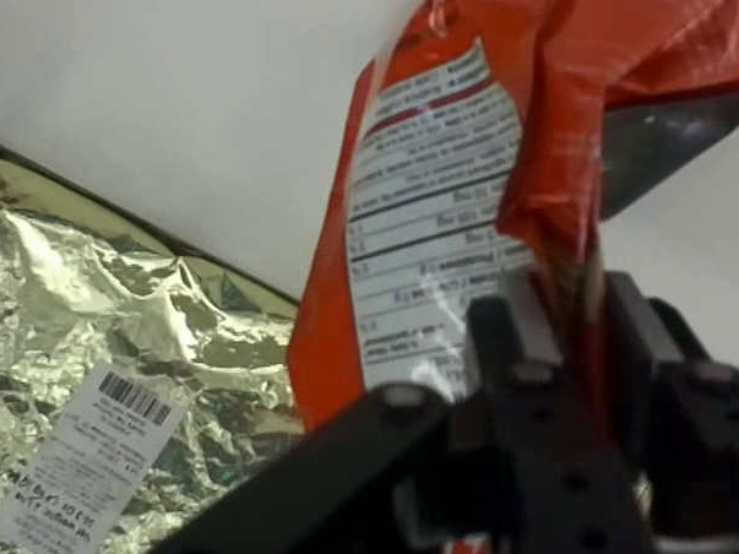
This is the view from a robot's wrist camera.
The surface at (117, 365) has a depth from the camera of 521 millimetres.
The estimated depth of the surface at (559, 118) from the camera is 155 millimetres.
The surface at (575, 320) is at a depth of 151 millimetres.
In this photo, of the surface at (723, 93) and the surface at (147, 43), the one closer to the camera is the surface at (723, 93).
The estimated depth of the surface at (295, 9) from the camera is 269 millimetres.
Between the surface at (575, 320) and the surface at (77, 148), the distance is 376 millimetres.
From the look of it, the surface at (77, 148) is 470 millimetres from the camera.
